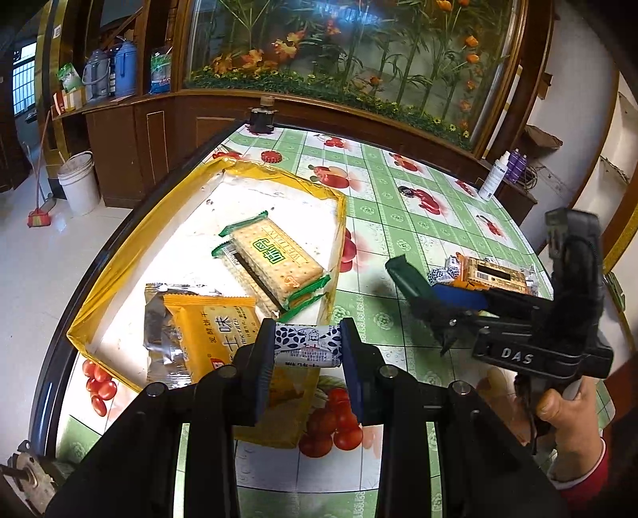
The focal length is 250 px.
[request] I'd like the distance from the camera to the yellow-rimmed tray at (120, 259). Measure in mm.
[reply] 172 mm or so.
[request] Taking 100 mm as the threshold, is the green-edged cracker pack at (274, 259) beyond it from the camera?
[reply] yes
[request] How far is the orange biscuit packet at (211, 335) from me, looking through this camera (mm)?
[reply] Estimated at 150 mm.
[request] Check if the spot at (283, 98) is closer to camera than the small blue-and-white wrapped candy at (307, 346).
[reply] no
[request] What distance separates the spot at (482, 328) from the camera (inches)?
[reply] Around 5 in.
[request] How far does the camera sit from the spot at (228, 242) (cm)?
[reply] It's 24 cm away.
